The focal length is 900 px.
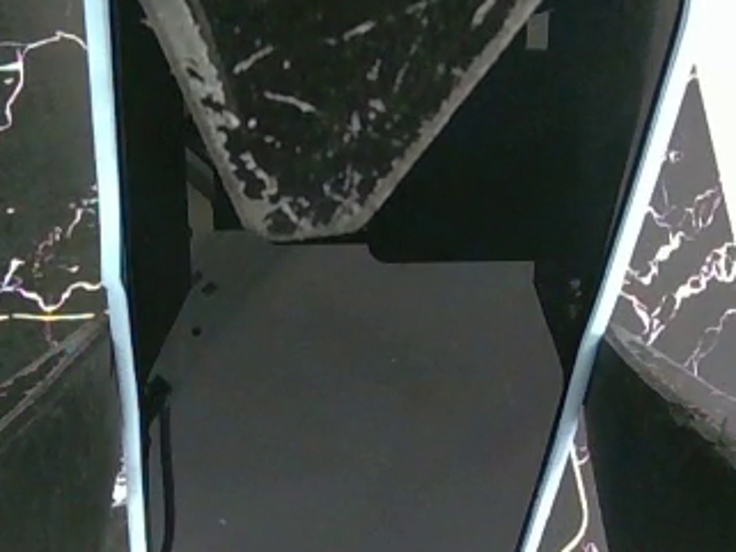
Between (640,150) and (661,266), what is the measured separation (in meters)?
0.474

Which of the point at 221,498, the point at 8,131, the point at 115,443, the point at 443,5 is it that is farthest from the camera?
the point at 8,131

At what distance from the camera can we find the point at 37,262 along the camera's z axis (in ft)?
1.010

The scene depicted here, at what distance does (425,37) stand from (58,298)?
266mm

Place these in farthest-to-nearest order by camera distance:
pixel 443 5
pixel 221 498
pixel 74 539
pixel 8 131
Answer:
pixel 8 131
pixel 221 498
pixel 74 539
pixel 443 5

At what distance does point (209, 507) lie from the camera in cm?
16.0

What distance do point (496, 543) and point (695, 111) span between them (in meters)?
0.500

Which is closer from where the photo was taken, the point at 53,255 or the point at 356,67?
the point at 356,67

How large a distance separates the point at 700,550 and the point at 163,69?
0.270ft

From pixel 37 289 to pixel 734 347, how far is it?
1.612 ft

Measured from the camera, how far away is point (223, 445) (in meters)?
0.152

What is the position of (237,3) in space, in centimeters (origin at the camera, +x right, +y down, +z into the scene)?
(-1.1, -2.2, 7.2)

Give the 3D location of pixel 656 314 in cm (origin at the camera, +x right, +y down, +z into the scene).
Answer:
(18.1, 2.4, 56.4)

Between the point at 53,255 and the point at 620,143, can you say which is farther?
the point at 53,255

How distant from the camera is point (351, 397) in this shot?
14.6 centimetres

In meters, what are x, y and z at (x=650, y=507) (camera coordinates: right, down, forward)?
(0.035, 0.028, 0.112)

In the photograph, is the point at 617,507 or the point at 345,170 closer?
the point at 345,170

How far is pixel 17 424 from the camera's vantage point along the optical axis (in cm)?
10.0

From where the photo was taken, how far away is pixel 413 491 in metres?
0.160

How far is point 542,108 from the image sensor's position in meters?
0.114

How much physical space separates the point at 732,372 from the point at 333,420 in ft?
1.786

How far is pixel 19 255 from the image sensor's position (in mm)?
304

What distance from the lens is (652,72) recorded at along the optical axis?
0.362ft
